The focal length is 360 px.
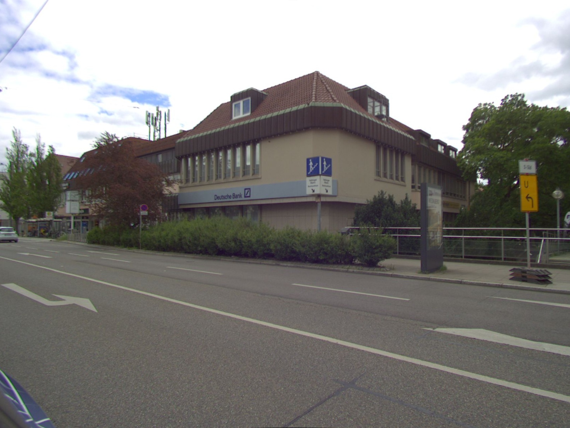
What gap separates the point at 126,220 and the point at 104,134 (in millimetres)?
6747

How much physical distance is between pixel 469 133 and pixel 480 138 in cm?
150

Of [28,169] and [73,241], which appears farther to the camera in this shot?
[28,169]

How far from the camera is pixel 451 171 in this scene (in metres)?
37.0

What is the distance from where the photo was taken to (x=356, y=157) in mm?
21821

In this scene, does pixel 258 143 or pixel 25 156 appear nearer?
pixel 258 143

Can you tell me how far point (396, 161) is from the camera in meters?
26.6

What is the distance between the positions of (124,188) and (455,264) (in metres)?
22.7

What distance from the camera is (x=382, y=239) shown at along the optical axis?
11.4 m

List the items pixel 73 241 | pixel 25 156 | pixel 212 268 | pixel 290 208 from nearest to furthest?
pixel 212 268, pixel 290 208, pixel 73 241, pixel 25 156

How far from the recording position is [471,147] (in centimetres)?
3232

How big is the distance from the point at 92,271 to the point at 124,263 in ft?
10.8

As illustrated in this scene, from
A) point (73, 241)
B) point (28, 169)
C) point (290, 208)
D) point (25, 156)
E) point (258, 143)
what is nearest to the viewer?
point (290, 208)

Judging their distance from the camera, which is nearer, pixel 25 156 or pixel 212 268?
pixel 212 268

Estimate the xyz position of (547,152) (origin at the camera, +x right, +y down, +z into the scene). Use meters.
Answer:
(20.72, -4.67, 27.40)

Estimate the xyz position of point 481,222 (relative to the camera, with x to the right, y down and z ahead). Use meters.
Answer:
(14.06, 0.61, 25.01)

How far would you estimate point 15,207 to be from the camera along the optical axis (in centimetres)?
5696

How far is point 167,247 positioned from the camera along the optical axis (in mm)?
20022

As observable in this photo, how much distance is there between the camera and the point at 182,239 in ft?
60.1

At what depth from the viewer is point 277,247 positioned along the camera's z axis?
13.8m

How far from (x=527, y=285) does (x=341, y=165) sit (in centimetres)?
1361

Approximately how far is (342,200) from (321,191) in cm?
697

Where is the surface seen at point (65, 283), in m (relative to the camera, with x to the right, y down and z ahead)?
(-5.48, 1.68, 9.06)
